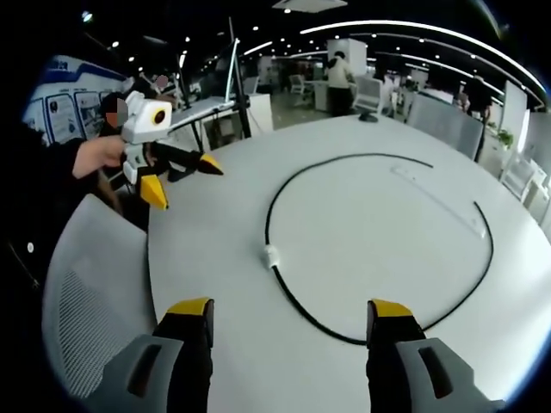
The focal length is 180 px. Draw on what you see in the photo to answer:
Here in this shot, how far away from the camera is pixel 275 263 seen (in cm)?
24.7

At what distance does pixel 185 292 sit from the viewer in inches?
8.74

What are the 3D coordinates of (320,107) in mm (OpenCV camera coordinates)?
(852, -2427, 3590)

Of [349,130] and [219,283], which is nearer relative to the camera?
[219,283]

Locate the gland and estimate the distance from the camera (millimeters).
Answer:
(271, 255), 245 millimeters

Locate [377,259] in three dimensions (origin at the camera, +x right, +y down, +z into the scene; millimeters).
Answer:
(137, 65, 236)

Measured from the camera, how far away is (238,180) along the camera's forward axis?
0.416m

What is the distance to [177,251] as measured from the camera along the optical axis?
27.7 centimetres

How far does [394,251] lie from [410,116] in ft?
3.133

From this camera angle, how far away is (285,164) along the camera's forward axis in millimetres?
448

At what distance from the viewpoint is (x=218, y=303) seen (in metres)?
0.211

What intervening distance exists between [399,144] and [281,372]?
2.304 ft

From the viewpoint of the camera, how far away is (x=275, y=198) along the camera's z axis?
0.339m

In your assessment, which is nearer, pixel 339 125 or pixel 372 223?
pixel 372 223

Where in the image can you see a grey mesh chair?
(95,285)

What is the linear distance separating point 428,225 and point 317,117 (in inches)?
142.69

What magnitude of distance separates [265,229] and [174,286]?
17.5cm

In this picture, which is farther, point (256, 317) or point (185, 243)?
point (185, 243)

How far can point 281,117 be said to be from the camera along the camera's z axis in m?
3.404
